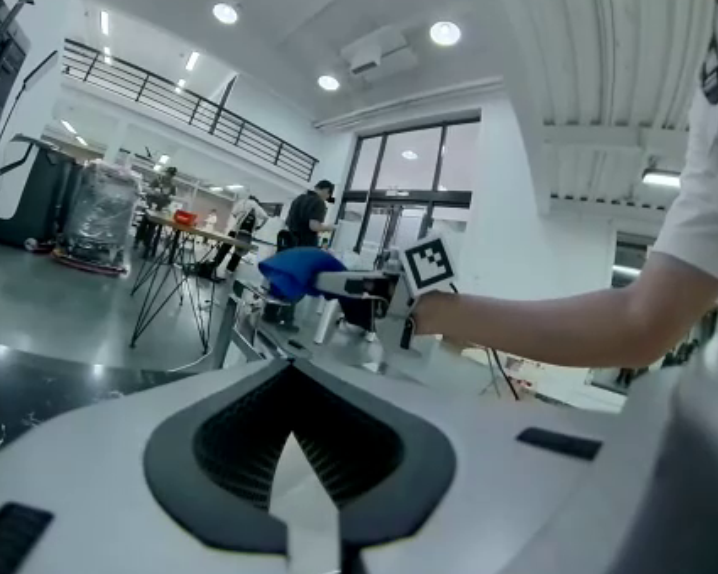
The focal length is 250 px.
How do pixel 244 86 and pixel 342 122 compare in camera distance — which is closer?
pixel 244 86

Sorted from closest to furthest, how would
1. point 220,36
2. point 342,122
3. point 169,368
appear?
point 169,368, point 220,36, point 342,122

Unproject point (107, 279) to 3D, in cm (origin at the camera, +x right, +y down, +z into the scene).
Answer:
(-219.6, 3.0, 158.6)

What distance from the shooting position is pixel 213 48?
3606 millimetres

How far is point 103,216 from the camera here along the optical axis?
149.9 cm

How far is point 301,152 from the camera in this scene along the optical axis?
21.307 feet

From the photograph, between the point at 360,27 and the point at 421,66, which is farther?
the point at 421,66

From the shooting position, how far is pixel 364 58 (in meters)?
3.990

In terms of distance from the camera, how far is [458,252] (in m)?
5.003

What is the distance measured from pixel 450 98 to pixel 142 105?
6.545 metres

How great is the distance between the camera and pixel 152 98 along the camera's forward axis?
10.221 feet

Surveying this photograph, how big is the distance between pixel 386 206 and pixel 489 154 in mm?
2534

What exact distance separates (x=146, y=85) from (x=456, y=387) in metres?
7.536

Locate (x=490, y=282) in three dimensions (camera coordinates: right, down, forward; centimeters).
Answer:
(219.1, -2.2, 428.2)

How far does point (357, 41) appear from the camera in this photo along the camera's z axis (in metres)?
3.799

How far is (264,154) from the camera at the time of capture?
18.908 feet

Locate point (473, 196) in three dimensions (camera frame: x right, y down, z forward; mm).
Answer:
(2144, -1552, 4493)

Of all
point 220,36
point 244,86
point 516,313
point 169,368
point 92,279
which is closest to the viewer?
point 516,313

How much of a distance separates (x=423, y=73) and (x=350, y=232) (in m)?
4.231

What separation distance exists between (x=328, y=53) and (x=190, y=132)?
12.328 ft

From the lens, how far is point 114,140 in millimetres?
2973

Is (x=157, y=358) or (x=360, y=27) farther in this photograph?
(x=360, y=27)

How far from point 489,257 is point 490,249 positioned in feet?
0.474
